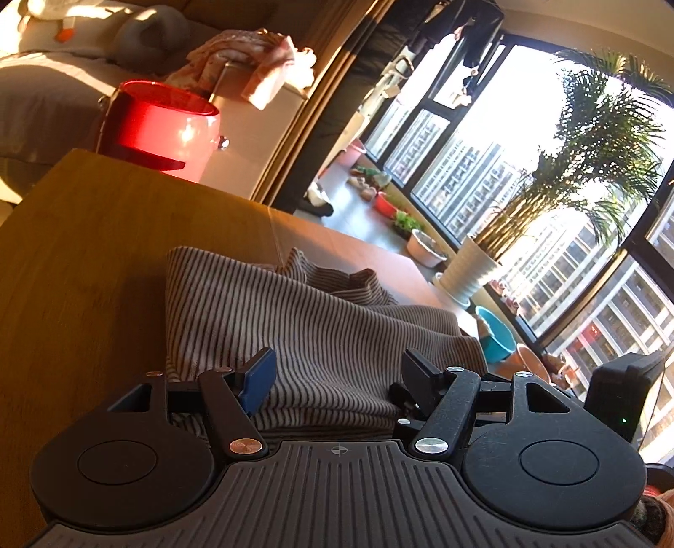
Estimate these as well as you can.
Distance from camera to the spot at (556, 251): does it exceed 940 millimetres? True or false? true
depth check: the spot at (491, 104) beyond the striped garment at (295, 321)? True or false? true
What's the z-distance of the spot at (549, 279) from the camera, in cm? approximately 177.8 centimetres
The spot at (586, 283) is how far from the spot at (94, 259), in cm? approximately 219.4 centimetres
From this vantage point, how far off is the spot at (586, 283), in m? approximately 1.525 metres
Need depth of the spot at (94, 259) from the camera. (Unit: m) approximately 0.182 metres
